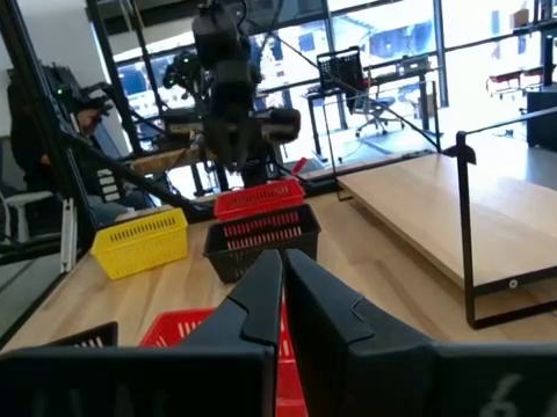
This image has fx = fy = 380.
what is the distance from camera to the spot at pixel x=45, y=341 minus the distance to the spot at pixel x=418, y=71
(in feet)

around -9.2ft

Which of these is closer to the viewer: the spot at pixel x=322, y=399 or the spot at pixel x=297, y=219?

the spot at pixel x=322, y=399

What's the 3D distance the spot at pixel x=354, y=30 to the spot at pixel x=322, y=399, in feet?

around 11.4ft

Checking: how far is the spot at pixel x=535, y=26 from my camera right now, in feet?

around 10.4ft

